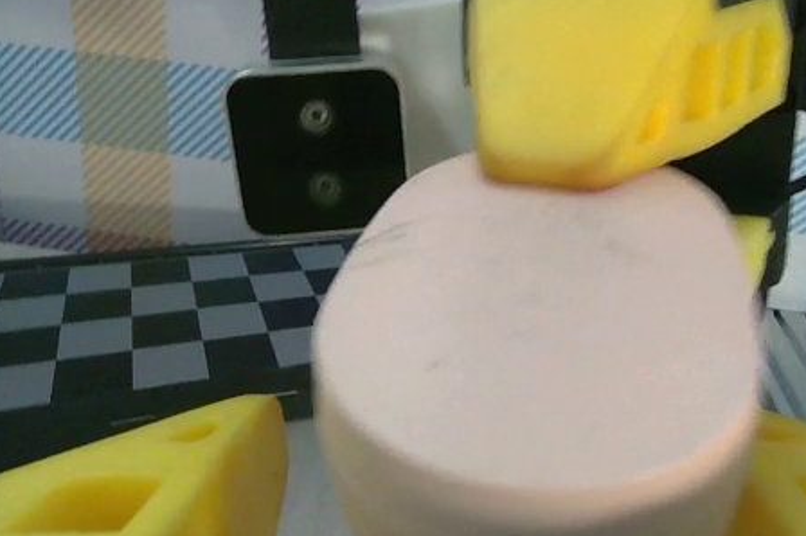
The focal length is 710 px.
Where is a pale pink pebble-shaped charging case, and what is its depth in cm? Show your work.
Pixel: (537, 357)
Edge pixels: (317, 377), (758, 377)
Span in the image = 758 - 317 = 441 px
Physical span: about 3.5 cm
Distance = focal length * physical span / span in the image = 710 * 3.5 / 441 = 5.6 cm
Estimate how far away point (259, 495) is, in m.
0.083
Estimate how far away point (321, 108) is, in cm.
16.4
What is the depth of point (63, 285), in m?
0.478
